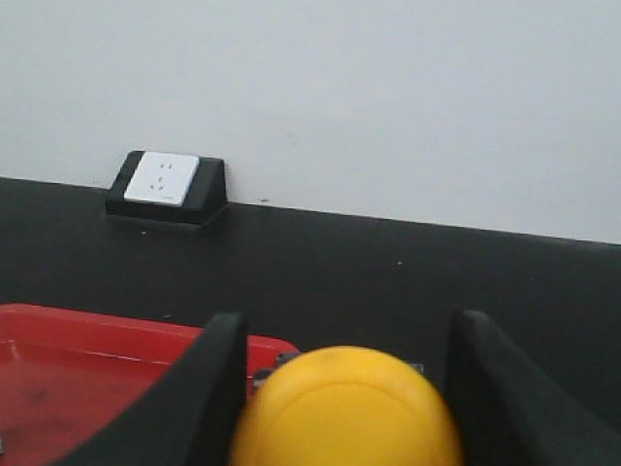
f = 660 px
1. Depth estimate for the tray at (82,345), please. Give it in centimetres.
Roughly 66.1cm
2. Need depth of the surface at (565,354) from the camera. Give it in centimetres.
Roughly 65.2cm
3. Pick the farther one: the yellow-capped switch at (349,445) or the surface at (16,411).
The surface at (16,411)
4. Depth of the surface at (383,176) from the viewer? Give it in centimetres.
Roughly 91.8cm
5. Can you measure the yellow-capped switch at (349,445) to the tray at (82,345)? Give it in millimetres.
Roughly 596mm
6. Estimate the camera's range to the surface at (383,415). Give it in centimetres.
Roughly 8.4cm
